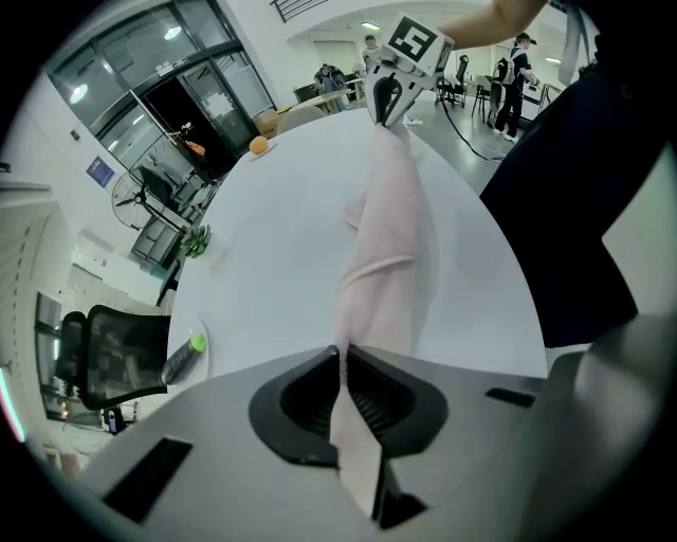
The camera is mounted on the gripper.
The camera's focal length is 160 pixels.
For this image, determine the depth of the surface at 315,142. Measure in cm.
41.5 centimetres.
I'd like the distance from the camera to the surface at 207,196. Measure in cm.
231.0 centimetres.
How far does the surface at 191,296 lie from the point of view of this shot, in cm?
27.5 centimetres.
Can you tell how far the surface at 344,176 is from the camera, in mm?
293 millimetres.
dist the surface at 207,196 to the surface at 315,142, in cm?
318.5 centimetres.
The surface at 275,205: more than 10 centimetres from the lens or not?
Yes.
